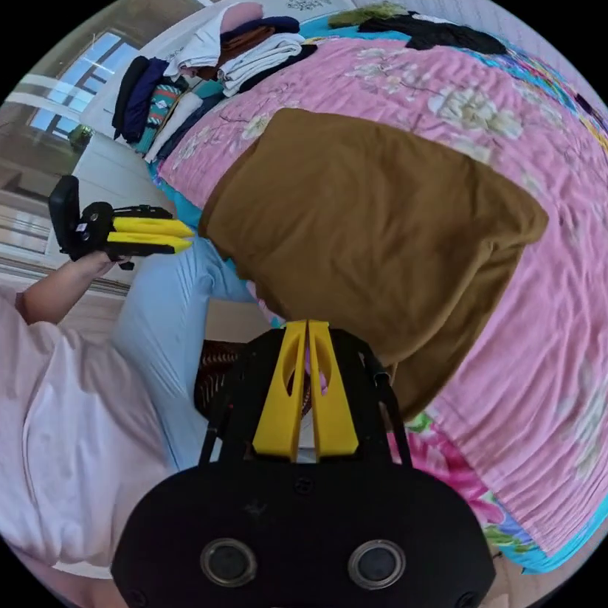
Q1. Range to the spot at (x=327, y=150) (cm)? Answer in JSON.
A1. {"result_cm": 24.3}

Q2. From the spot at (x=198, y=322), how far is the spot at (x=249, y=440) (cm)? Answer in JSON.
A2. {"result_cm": 37.7}

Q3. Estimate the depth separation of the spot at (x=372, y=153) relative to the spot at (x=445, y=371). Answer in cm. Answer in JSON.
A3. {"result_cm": 6.0}

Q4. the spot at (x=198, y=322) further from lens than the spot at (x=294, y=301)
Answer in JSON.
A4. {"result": true}

